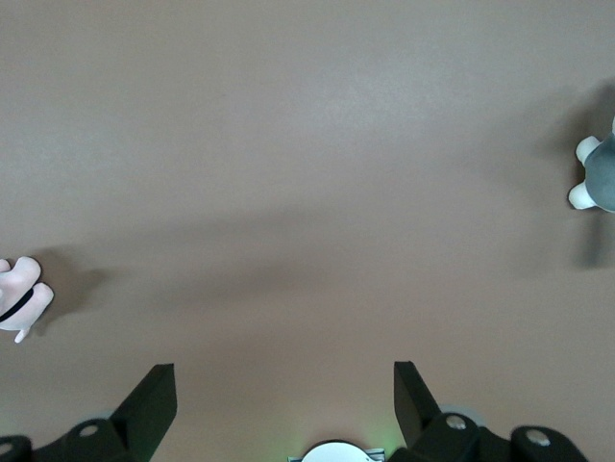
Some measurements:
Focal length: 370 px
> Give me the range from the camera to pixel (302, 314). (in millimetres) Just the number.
656
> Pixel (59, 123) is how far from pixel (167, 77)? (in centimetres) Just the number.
19.6
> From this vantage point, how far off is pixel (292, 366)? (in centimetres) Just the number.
67.8
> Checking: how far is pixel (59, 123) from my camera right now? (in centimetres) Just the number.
59.7
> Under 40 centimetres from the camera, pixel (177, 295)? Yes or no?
No
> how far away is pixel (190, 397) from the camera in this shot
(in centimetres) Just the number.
69.9
